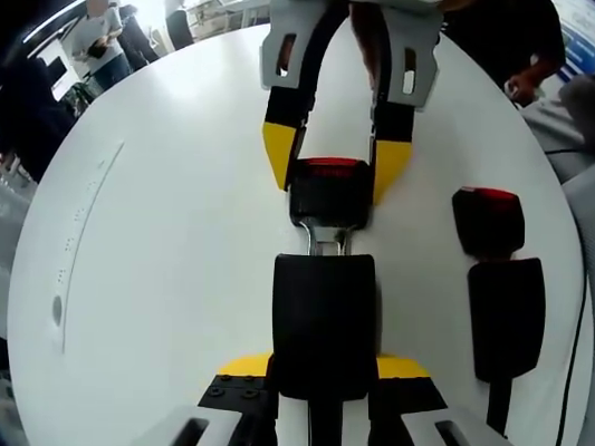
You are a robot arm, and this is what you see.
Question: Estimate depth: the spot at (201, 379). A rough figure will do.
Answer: 12 centimetres

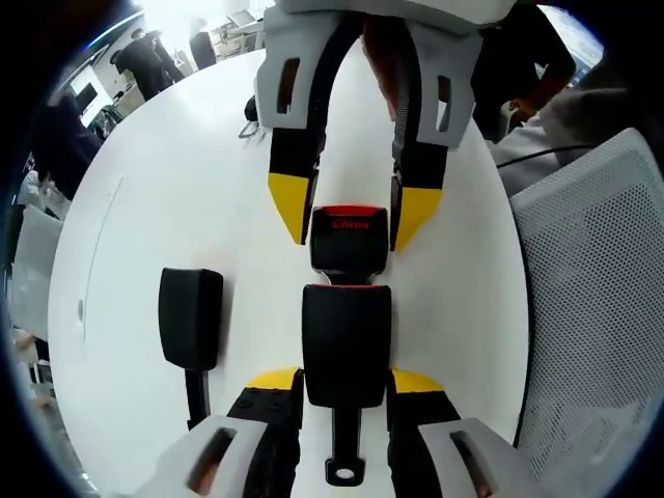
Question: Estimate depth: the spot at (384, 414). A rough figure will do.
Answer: 12 centimetres

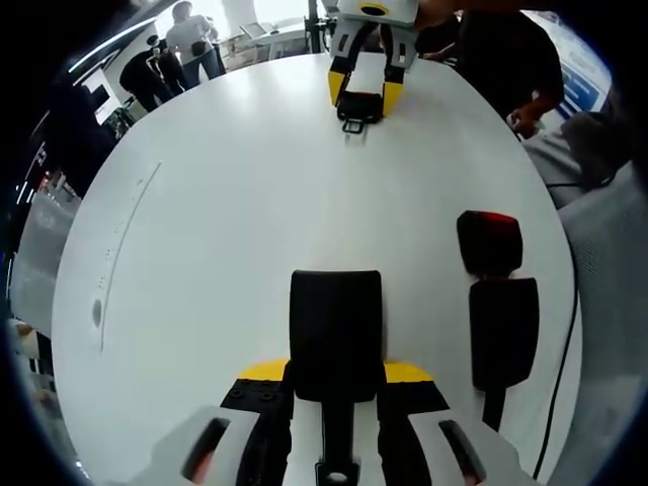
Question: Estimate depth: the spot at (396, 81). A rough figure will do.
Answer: 17 centimetres

